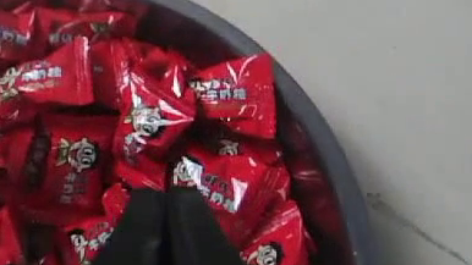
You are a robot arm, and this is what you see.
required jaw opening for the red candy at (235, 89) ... 2.7 centimetres.
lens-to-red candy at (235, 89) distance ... 21.2 centimetres.
